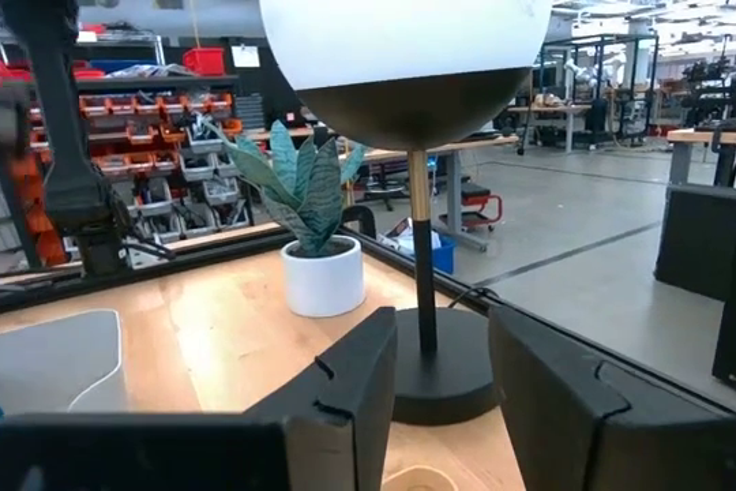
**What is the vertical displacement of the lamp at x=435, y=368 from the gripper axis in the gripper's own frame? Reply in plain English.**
Should be 16.6 centimetres down.

